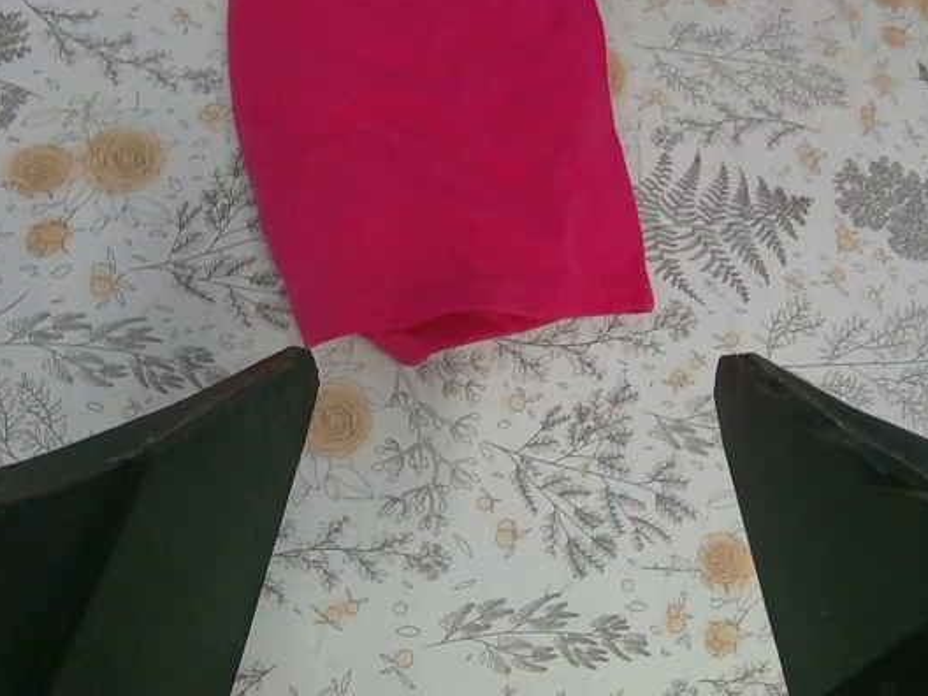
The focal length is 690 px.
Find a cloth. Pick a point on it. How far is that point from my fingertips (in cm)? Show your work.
Where the fingertips would meet: pixel (512, 369), depth ≈ 14.9 cm
Cloth: pixel (422, 102), depth ≈ 38.9 cm
Forward = object depth - fingertip depth = 38.9 - 14.9 = 24.0 cm
Right of the fingertips ≈ -5.7 cm
Down from the fingertips ≈ -12.1 cm
Straight-line distance = √(forward² + right² + down²) = √(24.0² + (-5.7)² + (-12.1)²) = 27.5 cm
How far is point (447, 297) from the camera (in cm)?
34.2
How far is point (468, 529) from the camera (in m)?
0.347
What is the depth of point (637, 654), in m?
0.346
